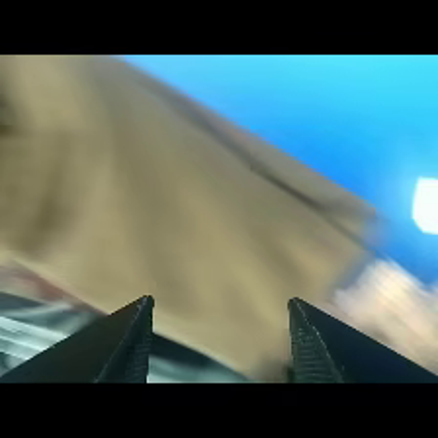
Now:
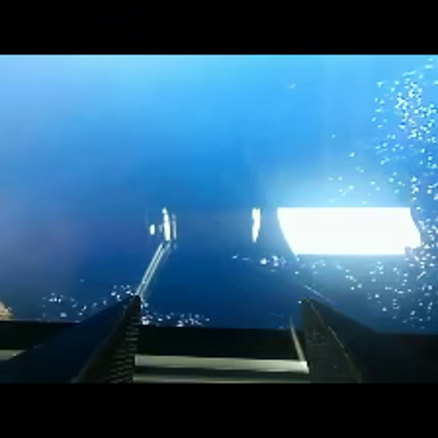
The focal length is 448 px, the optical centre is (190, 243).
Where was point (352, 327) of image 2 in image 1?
on the gripper
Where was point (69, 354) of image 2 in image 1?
on the gripper
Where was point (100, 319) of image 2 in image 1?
on the gripper
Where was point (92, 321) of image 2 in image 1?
on the gripper
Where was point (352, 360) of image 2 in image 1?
on the gripper
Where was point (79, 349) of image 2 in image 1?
on the gripper
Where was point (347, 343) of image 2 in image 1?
on the gripper
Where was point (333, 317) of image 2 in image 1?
on the gripper
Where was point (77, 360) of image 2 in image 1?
on the gripper
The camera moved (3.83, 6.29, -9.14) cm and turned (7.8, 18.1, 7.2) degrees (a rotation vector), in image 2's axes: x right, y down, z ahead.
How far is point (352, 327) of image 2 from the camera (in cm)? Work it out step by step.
Same point in image 1: it moves with the camera, so can't triangulate
Depth ≈ 13.6 cm
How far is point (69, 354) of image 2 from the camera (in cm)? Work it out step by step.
Same point in image 1: it moves with the camera, so can't triangulate
Depth ≈ 11.3 cm
